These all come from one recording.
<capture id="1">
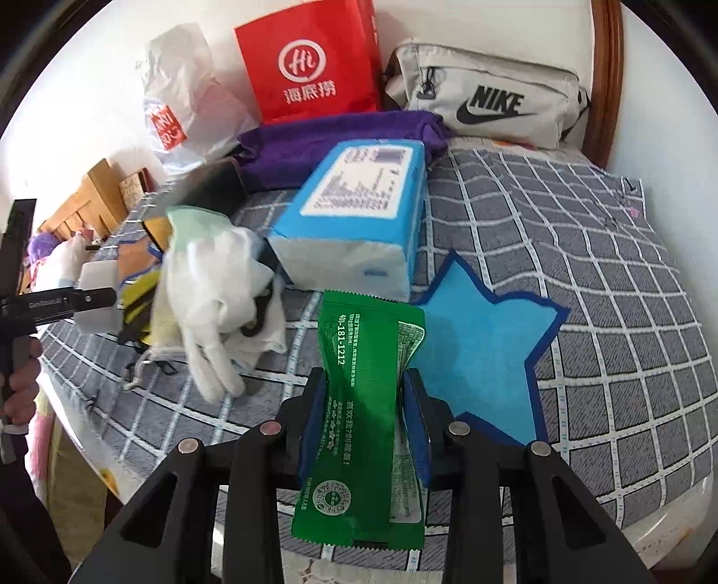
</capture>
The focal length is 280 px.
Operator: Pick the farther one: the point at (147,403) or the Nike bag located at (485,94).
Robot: Nike bag located at (485,94)
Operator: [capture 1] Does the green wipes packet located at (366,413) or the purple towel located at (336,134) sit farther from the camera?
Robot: purple towel
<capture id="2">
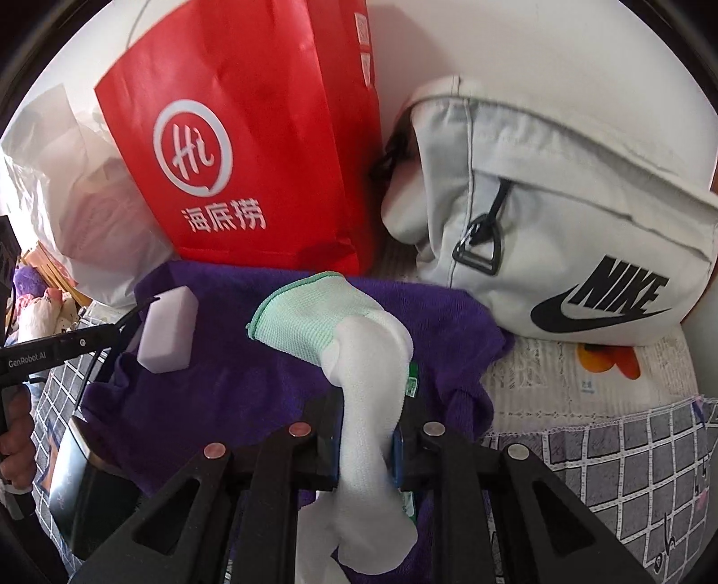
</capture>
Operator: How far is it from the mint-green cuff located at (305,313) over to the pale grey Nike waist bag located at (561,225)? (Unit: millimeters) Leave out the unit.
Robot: 153
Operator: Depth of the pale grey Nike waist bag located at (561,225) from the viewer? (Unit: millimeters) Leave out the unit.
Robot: 129
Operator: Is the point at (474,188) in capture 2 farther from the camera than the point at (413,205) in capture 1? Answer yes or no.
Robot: no
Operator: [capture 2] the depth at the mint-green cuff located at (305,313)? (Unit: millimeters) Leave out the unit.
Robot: 125
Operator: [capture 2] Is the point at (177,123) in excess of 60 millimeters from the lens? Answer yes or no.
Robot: yes
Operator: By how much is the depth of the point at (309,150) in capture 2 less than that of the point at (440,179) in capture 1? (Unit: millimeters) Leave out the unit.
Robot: 138
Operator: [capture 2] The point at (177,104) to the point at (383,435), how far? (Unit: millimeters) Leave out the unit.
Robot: 228
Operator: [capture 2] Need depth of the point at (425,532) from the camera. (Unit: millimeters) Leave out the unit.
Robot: 106
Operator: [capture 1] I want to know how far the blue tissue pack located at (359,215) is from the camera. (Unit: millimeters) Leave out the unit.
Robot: 164
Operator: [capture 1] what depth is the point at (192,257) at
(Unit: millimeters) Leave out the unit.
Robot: 173
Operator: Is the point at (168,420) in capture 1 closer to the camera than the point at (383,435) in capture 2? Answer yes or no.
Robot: no
